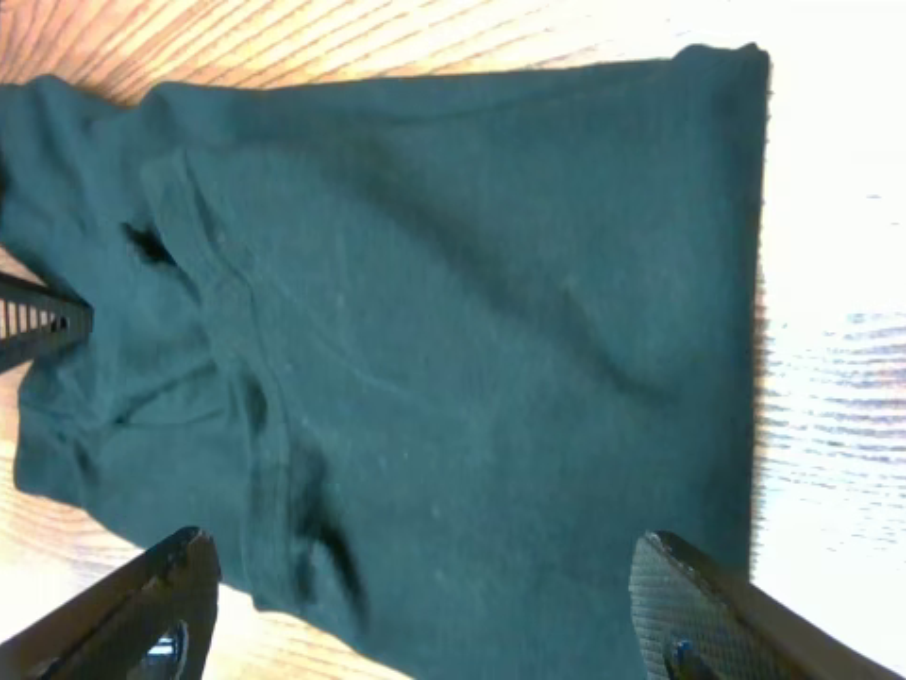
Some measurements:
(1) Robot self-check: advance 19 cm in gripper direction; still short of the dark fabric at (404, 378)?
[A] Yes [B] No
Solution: B
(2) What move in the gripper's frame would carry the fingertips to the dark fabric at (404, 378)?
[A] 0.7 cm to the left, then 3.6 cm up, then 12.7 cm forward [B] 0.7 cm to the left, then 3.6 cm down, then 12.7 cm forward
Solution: B
